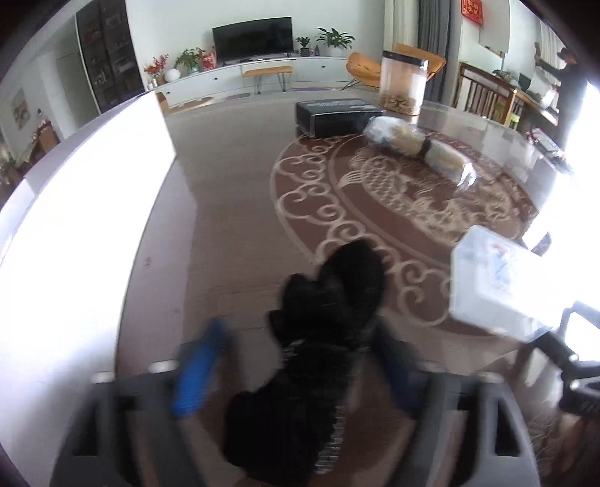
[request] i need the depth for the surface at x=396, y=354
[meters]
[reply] 0.081 m
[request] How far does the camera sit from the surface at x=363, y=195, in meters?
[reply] 0.188 m
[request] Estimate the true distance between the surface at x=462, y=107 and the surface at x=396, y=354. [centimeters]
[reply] 265.6 cm
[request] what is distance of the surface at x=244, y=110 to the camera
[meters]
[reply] 0.346 m
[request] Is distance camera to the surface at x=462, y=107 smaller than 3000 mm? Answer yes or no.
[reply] yes
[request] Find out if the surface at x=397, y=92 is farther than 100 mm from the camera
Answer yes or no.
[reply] yes
